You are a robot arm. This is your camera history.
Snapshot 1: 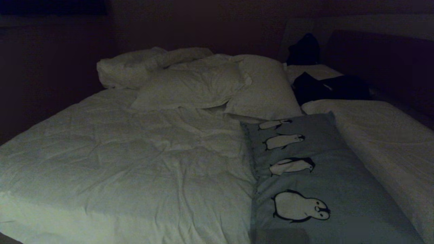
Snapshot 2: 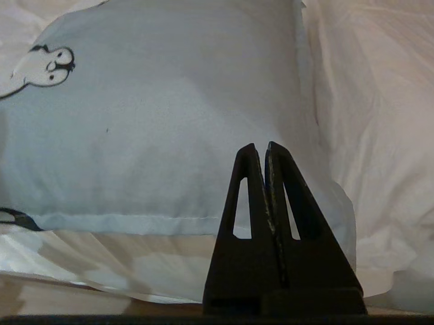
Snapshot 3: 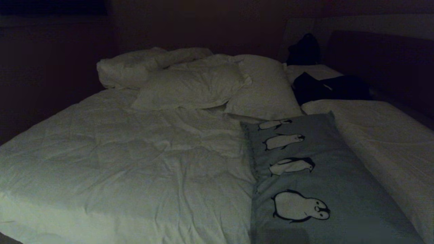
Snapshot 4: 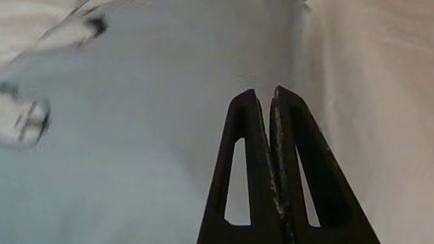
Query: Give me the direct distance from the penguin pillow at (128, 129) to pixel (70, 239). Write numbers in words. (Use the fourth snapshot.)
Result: eight centimetres
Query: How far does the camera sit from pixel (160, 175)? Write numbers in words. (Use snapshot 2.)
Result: twenty centimetres
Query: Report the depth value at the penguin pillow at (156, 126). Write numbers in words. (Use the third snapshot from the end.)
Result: twenty centimetres
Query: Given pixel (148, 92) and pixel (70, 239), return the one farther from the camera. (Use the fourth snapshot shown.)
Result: pixel (148, 92)
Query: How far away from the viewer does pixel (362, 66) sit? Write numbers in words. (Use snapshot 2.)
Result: thirty-four centimetres
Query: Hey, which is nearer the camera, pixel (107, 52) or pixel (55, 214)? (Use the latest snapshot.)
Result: pixel (55, 214)
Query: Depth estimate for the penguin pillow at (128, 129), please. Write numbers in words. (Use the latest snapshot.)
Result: twenty-nine centimetres
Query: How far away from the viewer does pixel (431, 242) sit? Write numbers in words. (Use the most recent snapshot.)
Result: thirty-two centimetres
